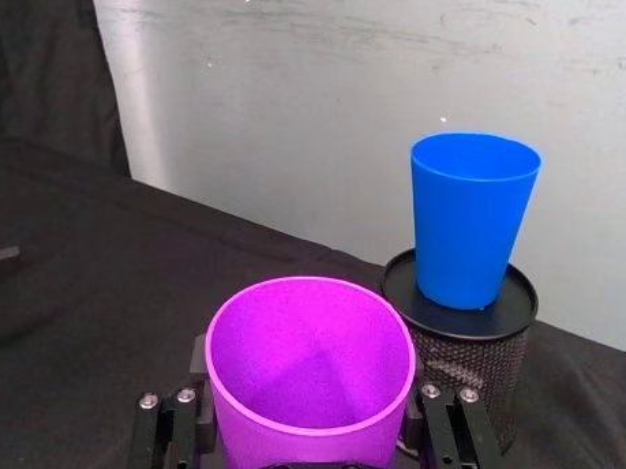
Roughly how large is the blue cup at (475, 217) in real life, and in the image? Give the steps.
Physical size ≈ 9.5 cm
Edges: (475, 134), (475, 308)
Size in pixels = 308 − 134 = 174 px
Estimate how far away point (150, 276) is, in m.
0.487
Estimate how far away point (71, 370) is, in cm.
38.6
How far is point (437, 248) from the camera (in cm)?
27.7
